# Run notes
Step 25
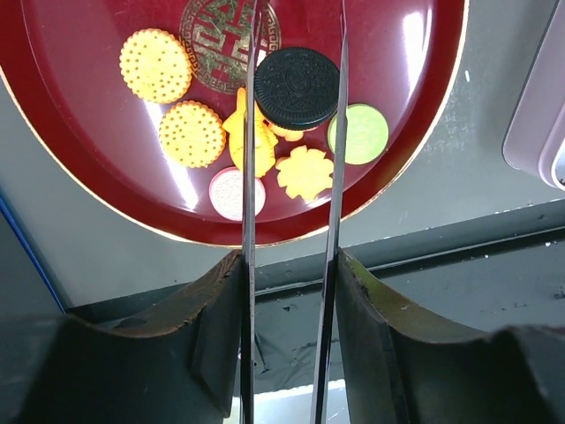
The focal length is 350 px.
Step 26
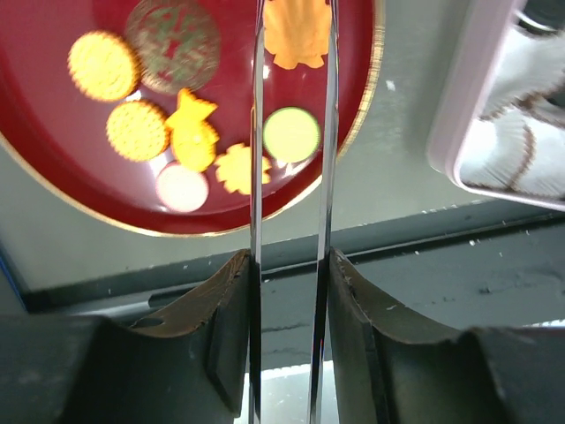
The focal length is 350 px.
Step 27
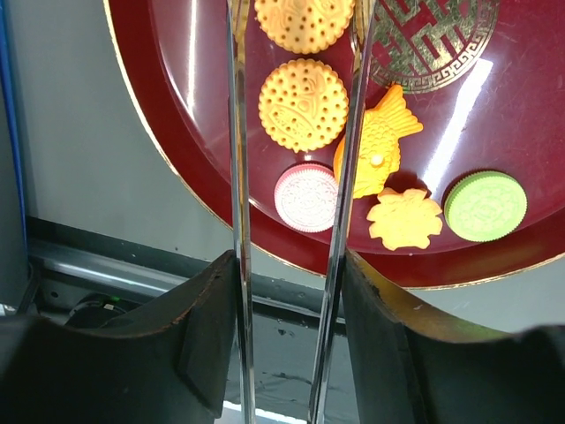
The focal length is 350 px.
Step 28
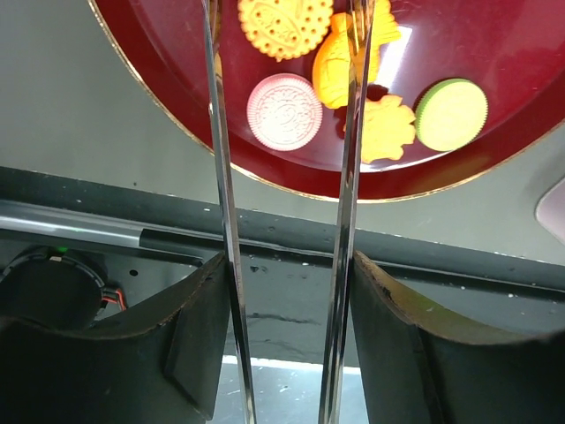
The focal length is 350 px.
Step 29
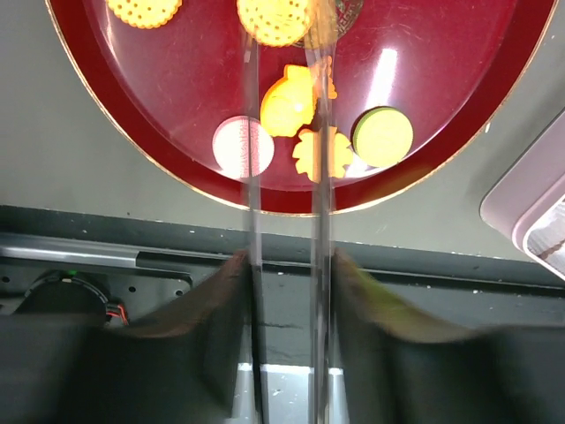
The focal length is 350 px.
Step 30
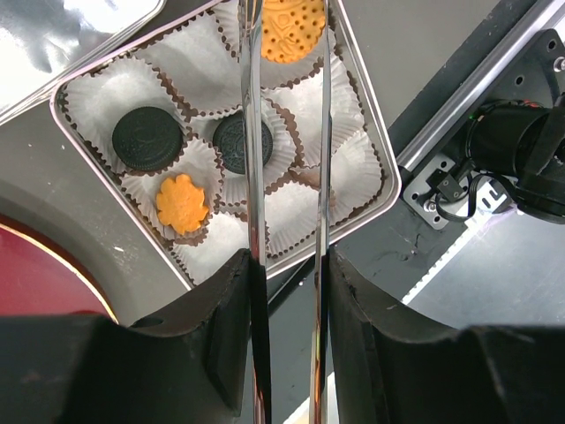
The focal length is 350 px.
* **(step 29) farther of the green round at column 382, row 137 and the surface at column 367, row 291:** the green round at column 382, row 137
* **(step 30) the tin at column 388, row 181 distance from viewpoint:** 0.282 m
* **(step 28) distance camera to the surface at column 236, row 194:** 0.240 m
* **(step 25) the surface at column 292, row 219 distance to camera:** 0.285 m
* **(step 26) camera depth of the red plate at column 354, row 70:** 0.261 m
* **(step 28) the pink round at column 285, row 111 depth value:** 0.203 m
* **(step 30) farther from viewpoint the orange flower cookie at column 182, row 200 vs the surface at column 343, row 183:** the surface at column 343, row 183
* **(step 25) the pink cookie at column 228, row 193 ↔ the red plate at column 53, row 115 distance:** 0.139 m
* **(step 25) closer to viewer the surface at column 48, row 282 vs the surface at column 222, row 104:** the surface at column 222, row 104
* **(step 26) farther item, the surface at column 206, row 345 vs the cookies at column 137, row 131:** the cookies at column 137, row 131
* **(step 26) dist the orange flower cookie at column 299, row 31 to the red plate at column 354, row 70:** 0.127 m
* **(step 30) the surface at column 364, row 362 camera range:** 0.070 m
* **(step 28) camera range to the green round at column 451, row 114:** 0.212 m
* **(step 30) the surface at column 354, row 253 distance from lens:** 0.349 m
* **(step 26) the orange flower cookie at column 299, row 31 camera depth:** 0.147 m
